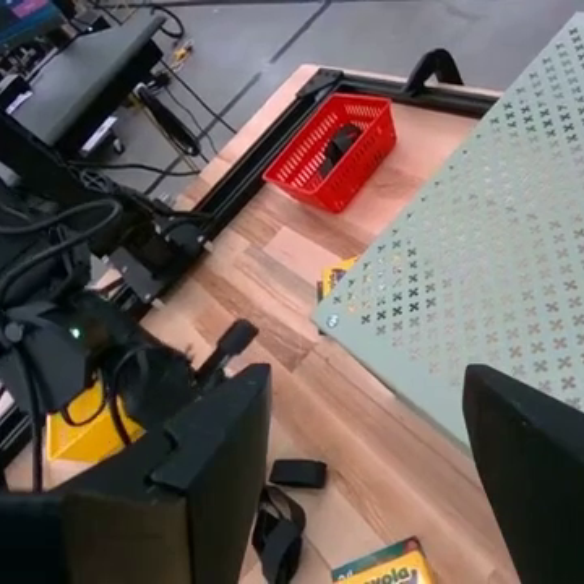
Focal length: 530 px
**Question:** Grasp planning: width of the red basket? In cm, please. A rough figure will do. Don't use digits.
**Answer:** Sixteen centimetres

